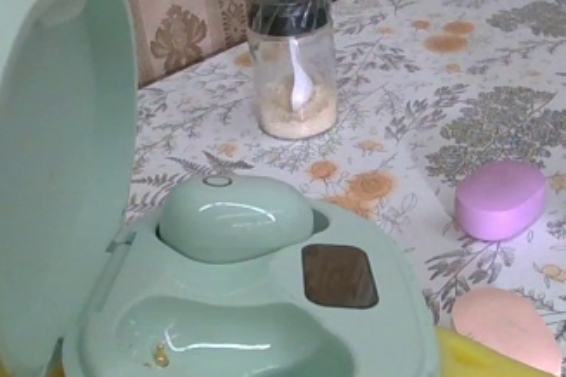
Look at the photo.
(1) For a product photo, which of the lilac case at [502, 198] or the seated earbud at [217, 220] would need the bigger light tent?
Solution: The lilac case
(2) Compared with the seated earbud at [217, 220], is the lilac case at [502, 198] the object that calls for a wider grip from the robot hand?
Solution: Yes
